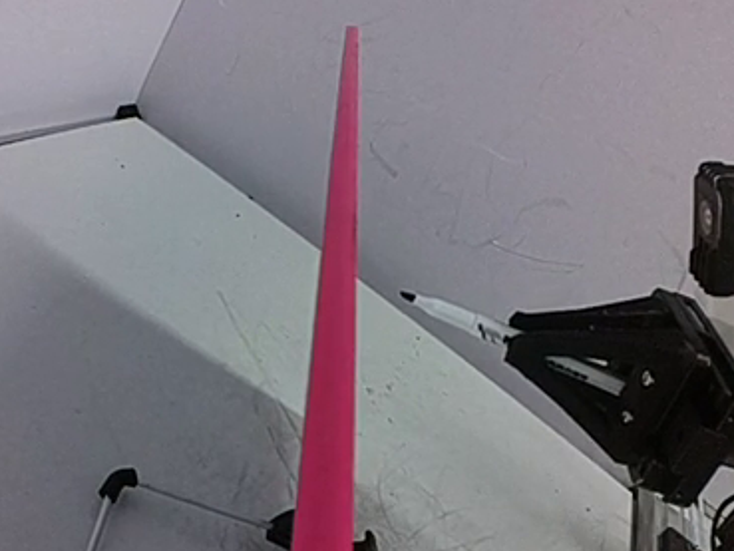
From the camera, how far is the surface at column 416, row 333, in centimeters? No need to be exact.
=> 69 cm
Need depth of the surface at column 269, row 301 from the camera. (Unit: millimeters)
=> 595 mm
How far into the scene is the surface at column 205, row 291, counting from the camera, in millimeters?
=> 553 mm
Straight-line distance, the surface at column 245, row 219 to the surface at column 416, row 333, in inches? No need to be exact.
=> 8 in
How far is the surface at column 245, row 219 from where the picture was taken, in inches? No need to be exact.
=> 27 in
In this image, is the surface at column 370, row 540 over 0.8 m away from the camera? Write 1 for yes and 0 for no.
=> 0
